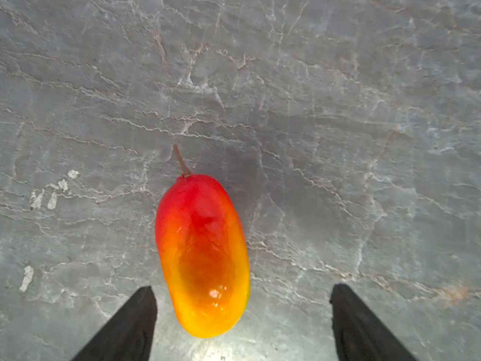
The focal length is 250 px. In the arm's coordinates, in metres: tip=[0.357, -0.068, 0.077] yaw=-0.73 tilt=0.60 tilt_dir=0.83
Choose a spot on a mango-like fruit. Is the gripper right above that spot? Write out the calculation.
Mango-like fruit: at (200, 239)
Where the gripper would land: (234, 278)
Gap right in the image ≈ -0.016 m
Gap up in the image ≈ 0.018 m
Image right, in the arm's axes = (cos(yaw), sin(yaw)) = (cos(-0.73), sin(-0.73)) = (0.745, -0.667)
Image up, in the arm's axes = (-sin(yaw), cos(yaw)) = (0.667, 0.745)
Move = gap right · image right + gap up · image up = -0.016 · (0.745, -0.667) + 0.018 · (0.667, 0.745) = (0.000, 0.024) m
Goal = tip + move = (0.357, -0.068) + (0.000, 0.024) = (0.357, -0.044) m
Distance to move = √(0.000² + 0.024²) = 0.024 m
Lined up (within 0.02 m)? 0.024 ≥ 0.02, so no
